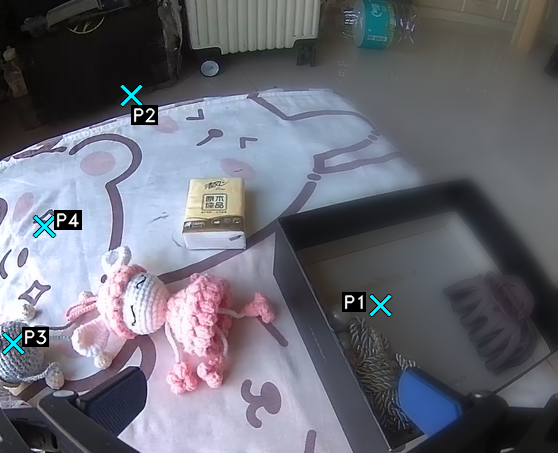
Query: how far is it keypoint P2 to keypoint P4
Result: ~62.9 cm
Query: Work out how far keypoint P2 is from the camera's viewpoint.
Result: Estimated at 87.9 cm.
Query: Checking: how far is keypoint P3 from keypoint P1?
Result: Best guess: 29.6 cm.
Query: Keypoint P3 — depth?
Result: Approximately 22.3 cm.
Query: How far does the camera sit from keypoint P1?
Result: Depth: 30.7 cm.
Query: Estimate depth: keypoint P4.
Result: Close to 35.9 cm.
